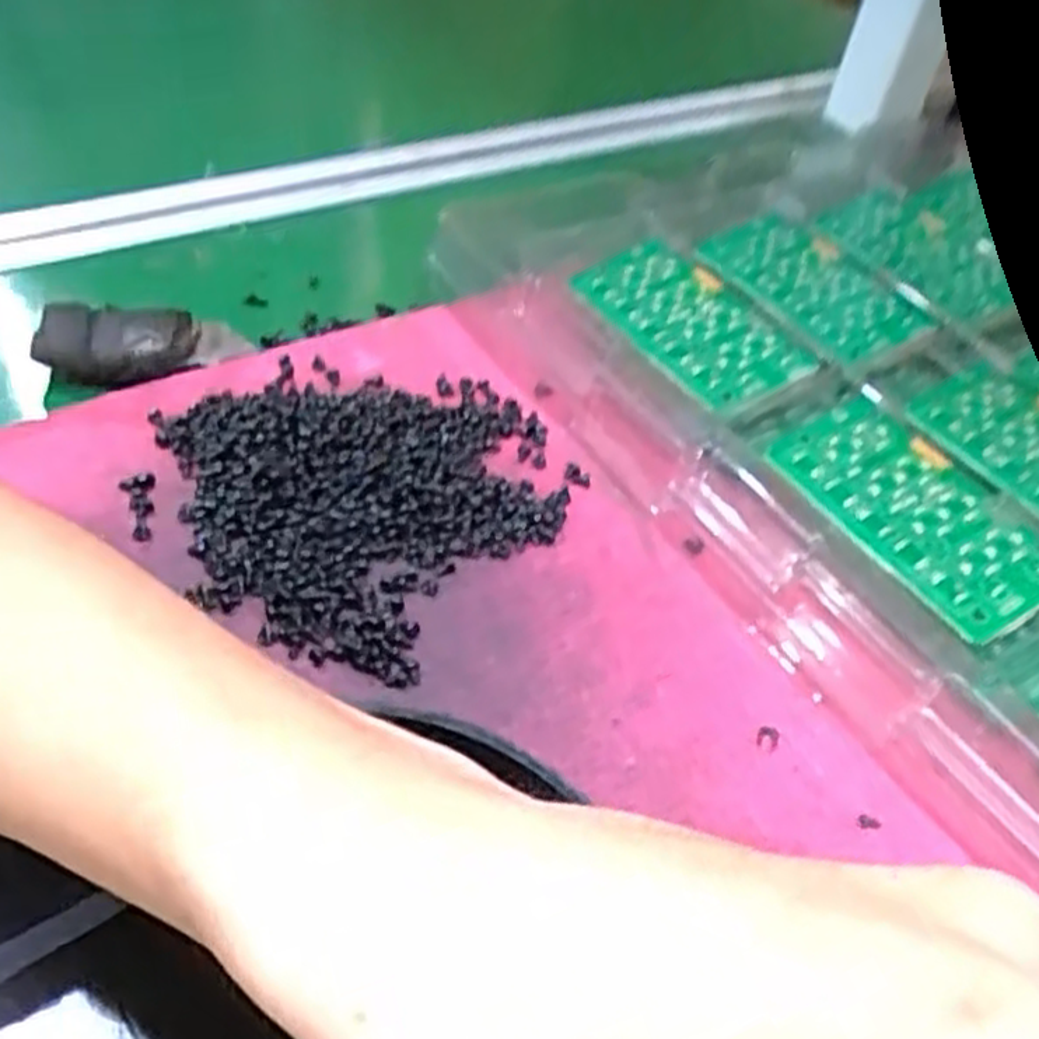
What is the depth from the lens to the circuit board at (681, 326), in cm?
37.2
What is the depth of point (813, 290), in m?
0.403
